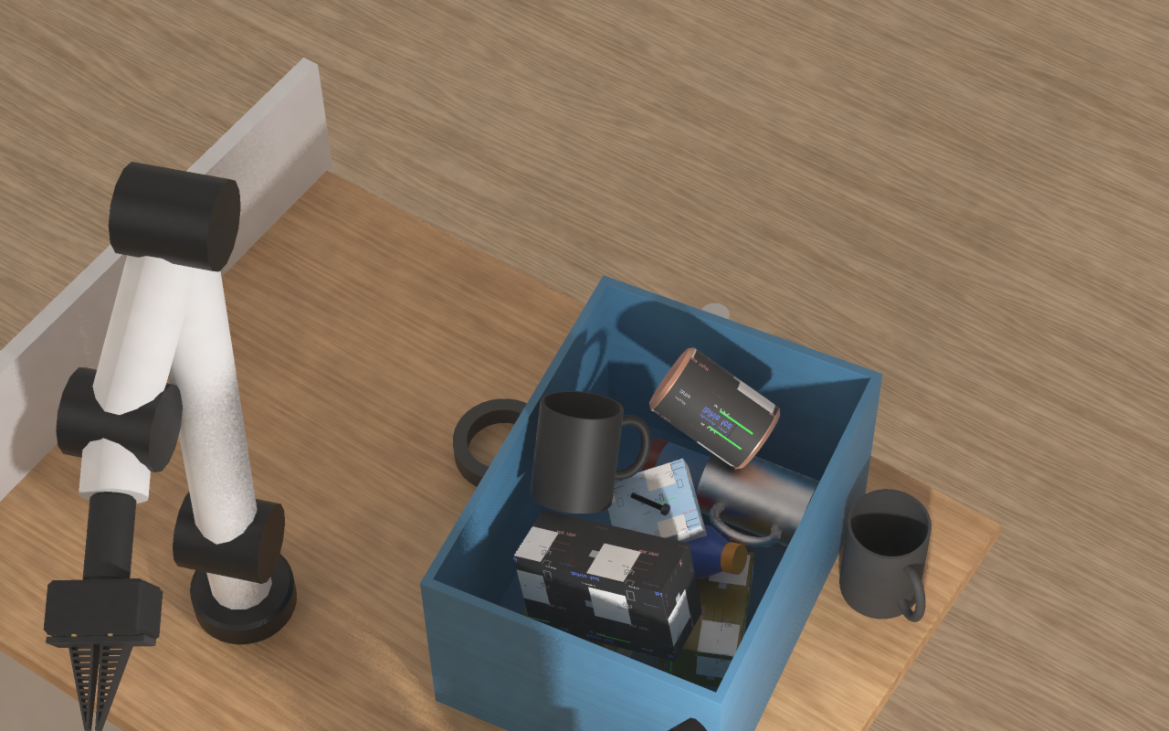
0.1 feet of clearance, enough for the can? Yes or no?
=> no
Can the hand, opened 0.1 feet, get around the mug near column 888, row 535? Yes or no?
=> no
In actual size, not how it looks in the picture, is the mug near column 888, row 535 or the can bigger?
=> the mug
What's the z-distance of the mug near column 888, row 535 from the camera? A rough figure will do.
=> approx. 8 feet
